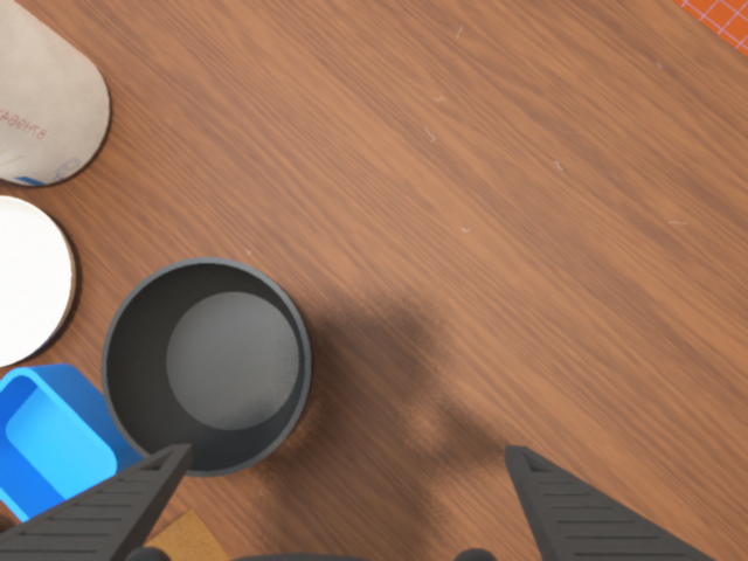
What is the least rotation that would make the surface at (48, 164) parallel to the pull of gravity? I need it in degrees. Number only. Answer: 0
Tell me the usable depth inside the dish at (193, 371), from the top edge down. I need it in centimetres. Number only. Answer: 3.1
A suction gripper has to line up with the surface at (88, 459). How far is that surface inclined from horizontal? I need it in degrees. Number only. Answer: 0
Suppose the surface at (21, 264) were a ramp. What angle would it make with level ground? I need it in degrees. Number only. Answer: 0
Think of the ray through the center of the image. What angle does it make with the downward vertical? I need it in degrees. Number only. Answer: 7
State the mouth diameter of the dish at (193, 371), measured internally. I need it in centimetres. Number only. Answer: 8.4
